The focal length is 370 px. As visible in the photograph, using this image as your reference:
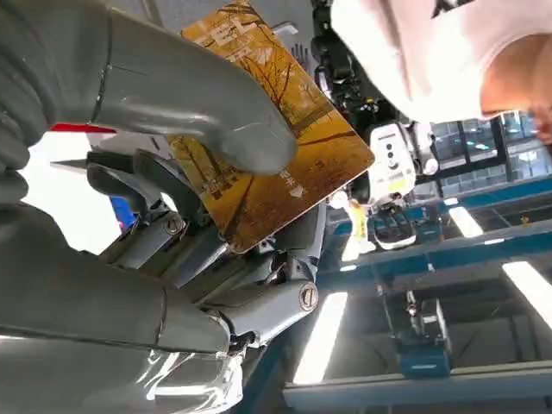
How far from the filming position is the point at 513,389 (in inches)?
73.66

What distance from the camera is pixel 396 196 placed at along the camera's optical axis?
188.6cm

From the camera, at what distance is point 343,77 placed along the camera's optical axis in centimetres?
182.4

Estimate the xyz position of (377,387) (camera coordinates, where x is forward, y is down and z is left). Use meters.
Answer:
(2.067, 1.017, -0.570)

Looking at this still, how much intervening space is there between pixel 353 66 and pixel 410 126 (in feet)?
1.486

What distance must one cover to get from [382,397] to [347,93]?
1.669m

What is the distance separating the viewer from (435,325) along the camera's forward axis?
6.167 ft

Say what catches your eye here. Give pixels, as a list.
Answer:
- yellow card [317,159]

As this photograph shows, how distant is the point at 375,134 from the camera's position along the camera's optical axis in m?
1.810

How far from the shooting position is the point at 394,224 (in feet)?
6.379

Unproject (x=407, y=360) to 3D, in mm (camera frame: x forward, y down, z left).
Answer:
(1914, 799, -686)

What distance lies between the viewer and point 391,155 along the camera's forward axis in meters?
1.814

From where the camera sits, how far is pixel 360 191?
6.033 ft
